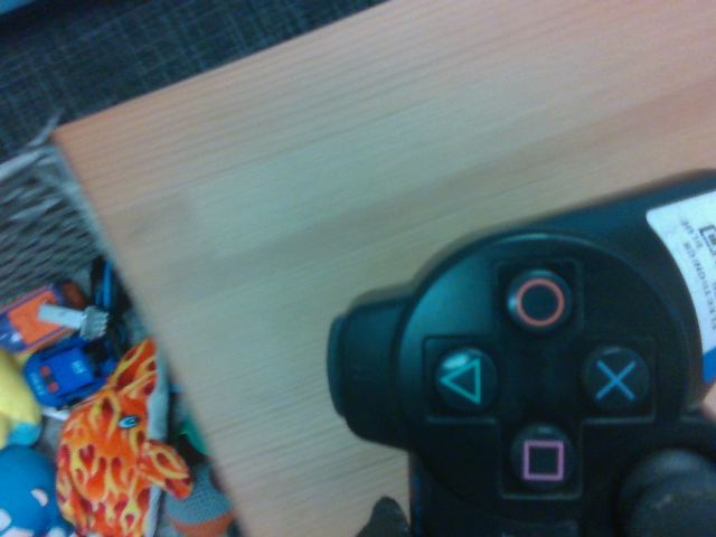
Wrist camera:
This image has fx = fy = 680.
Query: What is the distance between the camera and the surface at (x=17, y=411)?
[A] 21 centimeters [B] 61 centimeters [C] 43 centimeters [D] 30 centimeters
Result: B
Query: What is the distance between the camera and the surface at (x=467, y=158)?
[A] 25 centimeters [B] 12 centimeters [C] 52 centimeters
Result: A
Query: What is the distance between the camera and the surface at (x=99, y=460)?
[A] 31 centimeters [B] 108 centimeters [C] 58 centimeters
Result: C
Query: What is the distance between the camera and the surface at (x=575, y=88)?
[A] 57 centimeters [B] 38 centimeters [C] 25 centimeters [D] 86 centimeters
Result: C
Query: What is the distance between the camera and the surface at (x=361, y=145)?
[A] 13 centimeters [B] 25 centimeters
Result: B
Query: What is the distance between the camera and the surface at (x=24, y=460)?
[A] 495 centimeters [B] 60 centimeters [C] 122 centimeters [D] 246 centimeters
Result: B
